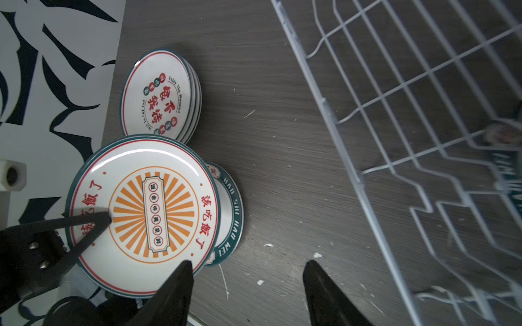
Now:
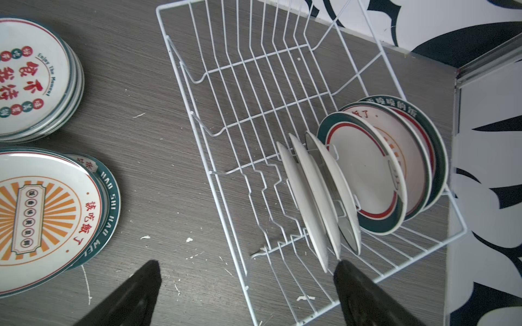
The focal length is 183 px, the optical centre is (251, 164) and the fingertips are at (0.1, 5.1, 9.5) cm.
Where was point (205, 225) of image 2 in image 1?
[337, 240]
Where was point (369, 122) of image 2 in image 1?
out of view
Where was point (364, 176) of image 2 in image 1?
out of view
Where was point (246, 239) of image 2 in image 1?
[403, 268]
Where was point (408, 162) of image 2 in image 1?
out of view
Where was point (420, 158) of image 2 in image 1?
out of view
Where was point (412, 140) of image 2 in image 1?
out of view
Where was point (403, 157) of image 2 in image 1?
out of view
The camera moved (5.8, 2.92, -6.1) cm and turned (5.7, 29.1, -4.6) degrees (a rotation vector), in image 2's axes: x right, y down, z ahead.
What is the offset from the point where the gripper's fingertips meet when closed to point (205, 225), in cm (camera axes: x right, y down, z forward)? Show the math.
Match in image 1: (337, 240)
Lens distortion: small
With the camera's turn undone = (337, 240) rotated by (-5.7, -29.1, 4.6) degrees = (233, 257)
Disparity in y = 257 - 225 = 32 px
Pixels from centre = 257 - 164 = 93 px
Depth = (focal length × move down - pixels from centre × move ahead) / disparity = (183 × 2.92 - 93 × (-6.1)) / 32 = (534.36 - (-567.3)) / 32 = 1101.66 / 32 = 34.4 cm
Right of the camera ≈ -8.6 cm
Down from the camera ≈ 10.6 cm
From the fingertips = (right, down, depth) - fingertips = (-8.6, 10.6, 34.4) - (0.1, 5.1, 9.5) = (-8.7, 5.5, 24.9) cm
Between the fingers? no
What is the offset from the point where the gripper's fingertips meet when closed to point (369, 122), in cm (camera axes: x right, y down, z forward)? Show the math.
Match in image 1: out of view, so can't triangulate
Estimated depth ≈ 25.6 cm
Right of the camera ≈ 16.6 cm
Down from the camera ≈ -5.6 cm
From the fingertips = (right, down, depth) - fingertips = (16.6, -5.6, 25.6) - (0.1, 5.1, 9.5) = (16.5, -10.7, 16.1) cm
Between the fingers? no
